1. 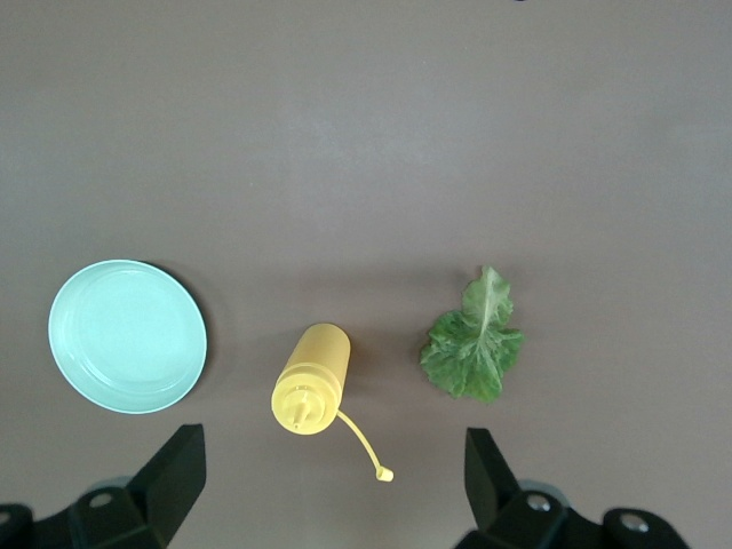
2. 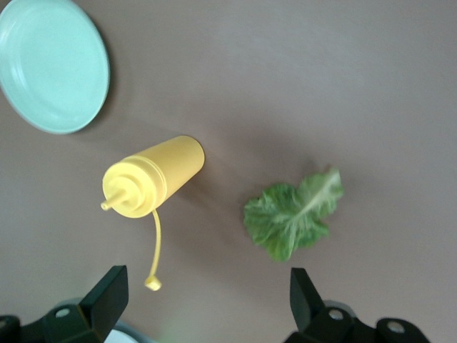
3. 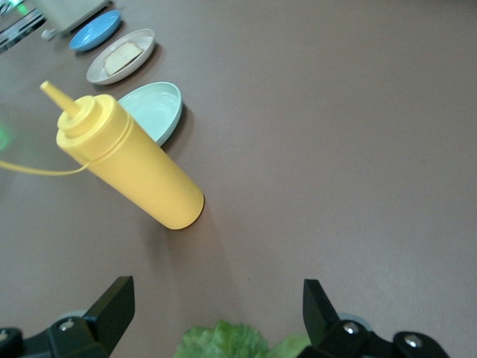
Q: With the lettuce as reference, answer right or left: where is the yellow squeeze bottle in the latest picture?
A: left
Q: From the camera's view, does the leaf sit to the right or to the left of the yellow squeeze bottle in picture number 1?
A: right
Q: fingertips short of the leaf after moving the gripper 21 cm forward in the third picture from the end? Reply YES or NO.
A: YES
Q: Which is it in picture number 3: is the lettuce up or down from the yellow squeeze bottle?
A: down
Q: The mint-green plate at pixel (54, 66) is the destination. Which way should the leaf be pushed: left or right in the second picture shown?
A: left
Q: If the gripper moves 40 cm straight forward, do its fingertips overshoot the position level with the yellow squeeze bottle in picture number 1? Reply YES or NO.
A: YES
